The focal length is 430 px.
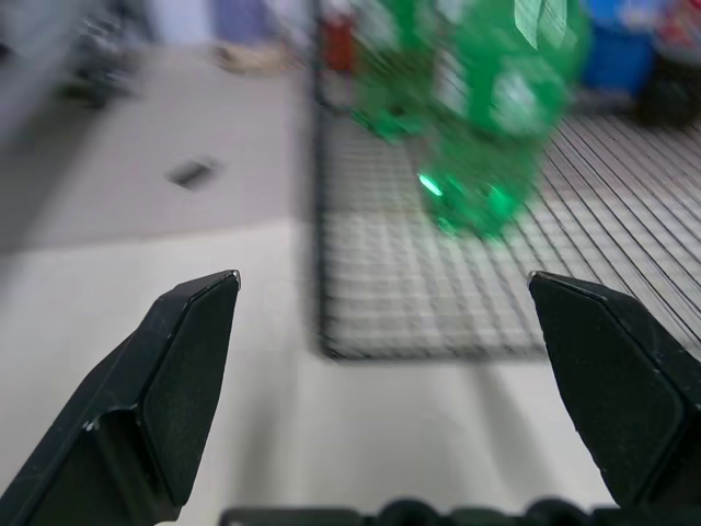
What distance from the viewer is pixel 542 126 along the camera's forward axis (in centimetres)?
19.0

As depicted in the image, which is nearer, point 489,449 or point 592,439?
point 592,439

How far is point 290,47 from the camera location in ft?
1.532

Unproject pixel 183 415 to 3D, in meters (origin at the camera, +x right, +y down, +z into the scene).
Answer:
(-0.027, 0.025, 0.071)

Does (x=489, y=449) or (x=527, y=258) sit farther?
(x=527, y=258)

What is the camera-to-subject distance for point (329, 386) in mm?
185

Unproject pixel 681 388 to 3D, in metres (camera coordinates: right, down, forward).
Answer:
(0.047, 0.017, 0.060)

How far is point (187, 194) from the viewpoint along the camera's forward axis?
0.303 meters

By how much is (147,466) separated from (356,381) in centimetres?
12.9

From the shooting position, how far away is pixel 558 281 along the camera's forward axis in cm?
9.5

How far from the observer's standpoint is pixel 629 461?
7.0 centimetres

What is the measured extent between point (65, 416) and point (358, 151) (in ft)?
0.926

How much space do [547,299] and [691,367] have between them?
37 millimetres

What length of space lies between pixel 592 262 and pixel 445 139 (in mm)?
113

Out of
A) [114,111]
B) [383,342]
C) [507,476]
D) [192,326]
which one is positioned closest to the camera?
[192,326]

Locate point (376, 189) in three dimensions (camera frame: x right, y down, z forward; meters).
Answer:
(0.017, -0.051, 0.289)

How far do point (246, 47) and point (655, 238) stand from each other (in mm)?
408

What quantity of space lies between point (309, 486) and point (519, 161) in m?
0.168

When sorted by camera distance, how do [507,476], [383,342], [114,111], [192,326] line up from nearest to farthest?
[192,326]
[507,476]
[383,342]
[114,111]

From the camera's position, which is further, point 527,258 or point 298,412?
point 527,258

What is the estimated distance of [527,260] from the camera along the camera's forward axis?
0.244m

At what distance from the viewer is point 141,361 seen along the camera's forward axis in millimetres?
64

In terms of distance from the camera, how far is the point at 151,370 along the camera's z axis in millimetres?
63
